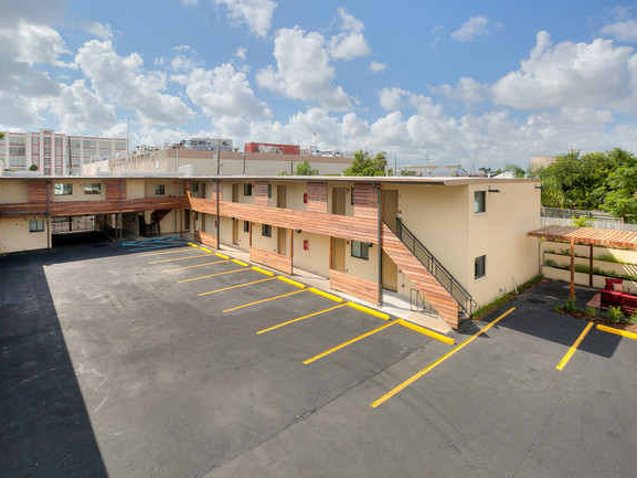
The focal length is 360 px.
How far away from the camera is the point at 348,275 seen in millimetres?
18349

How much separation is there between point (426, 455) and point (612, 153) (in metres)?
43.8

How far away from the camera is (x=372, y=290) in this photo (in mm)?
17067

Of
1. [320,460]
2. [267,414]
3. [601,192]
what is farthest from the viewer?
[601,192]

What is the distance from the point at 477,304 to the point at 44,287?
2144 centimetres

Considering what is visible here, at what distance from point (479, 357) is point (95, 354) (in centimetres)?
1261

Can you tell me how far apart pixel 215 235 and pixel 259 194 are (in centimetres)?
993

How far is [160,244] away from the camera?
31.2m

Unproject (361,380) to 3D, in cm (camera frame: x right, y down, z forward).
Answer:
(123, 408, 1055)

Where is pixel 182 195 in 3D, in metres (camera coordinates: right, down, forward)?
(-13.56, -4.29, 35.86)

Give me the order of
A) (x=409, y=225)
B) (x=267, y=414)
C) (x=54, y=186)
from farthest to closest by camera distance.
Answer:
1. (x=54, y=186)
2. (x=409, y=225)
3. (x=267, y=414)

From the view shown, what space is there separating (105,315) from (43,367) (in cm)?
435

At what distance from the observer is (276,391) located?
32.4 feet

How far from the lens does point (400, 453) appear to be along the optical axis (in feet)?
25.4

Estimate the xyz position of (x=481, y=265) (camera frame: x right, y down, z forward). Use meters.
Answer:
(7.22, 1.17, 16.35)

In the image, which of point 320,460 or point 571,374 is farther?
point 571,374

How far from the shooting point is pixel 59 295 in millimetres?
17486

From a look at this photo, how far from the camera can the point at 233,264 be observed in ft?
80.7

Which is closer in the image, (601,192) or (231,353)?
(231,353)

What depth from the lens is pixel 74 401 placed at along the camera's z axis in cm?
918

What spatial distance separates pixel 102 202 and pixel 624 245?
3468 cm

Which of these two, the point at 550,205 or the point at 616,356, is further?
the point at 550,205

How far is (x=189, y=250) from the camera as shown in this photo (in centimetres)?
2909
